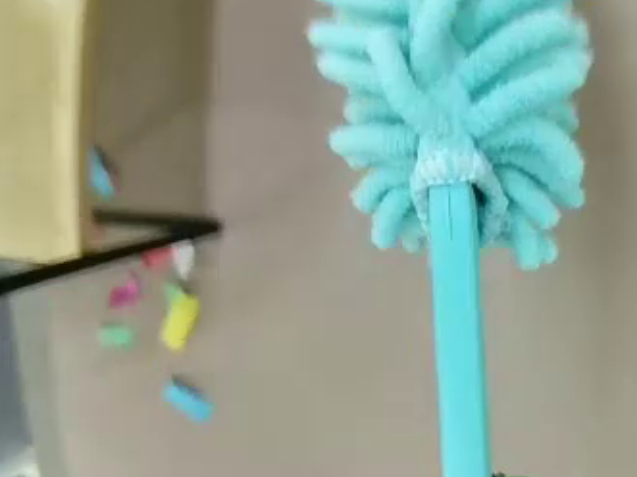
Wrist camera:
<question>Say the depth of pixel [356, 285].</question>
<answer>50.7 centimetres</answer>
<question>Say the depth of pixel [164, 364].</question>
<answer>59.4 centimetres</answer>
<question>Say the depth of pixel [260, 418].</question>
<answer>56.0 centimetres</answer>
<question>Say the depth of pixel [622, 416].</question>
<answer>43.8 centimetres</answer>
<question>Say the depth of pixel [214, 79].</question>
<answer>53.6 centimetres</answer>
